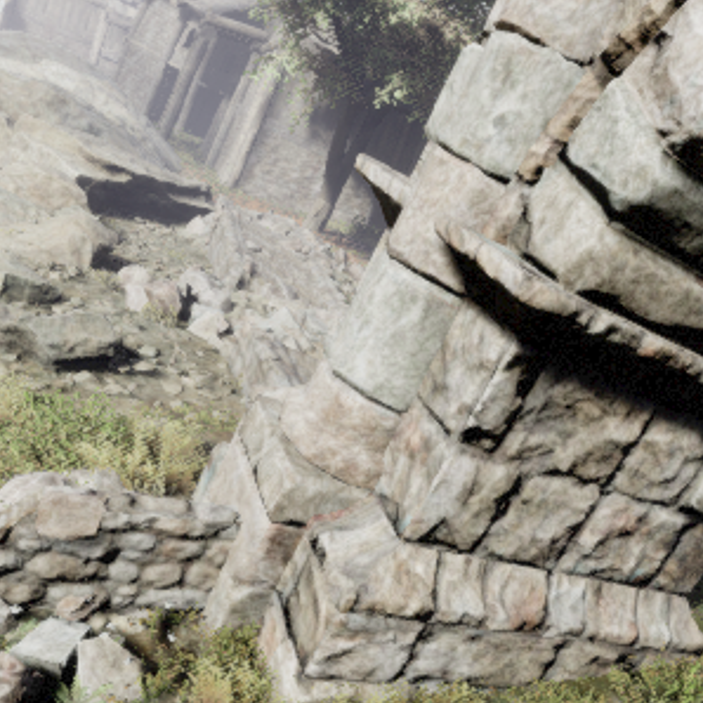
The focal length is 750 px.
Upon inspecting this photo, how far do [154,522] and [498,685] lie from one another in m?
2.27

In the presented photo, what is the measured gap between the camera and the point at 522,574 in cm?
429

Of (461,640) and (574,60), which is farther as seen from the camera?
(461,640)

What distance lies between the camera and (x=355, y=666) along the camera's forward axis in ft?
12.9

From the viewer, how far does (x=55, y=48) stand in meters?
28.8

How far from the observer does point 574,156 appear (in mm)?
3558

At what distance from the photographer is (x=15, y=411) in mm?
6045

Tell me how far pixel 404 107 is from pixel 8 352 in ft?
75.3

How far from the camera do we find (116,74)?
41.6 meters

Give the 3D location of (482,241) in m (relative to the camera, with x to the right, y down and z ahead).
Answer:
(0.63, -0.50, 3.56)

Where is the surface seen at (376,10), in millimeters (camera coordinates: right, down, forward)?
(657, -6983, 16622)

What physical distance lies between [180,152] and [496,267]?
29.3 meters

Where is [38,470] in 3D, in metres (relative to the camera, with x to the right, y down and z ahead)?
(-2.23, 0.90, 5.75)

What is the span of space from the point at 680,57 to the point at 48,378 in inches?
237

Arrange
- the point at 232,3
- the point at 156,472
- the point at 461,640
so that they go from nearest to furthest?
1. the point at 461,640
2. the point at 156,472
3. the point at 232,3

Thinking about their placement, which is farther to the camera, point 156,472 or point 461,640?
point 156,472

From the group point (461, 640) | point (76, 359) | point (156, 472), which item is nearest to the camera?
point (461, 640)

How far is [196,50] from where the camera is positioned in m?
30.7

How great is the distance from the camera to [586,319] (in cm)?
336

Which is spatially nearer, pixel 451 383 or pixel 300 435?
pixel 451 383

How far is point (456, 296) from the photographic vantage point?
409cm

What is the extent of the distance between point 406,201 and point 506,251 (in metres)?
0.87

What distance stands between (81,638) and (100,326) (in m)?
4.14
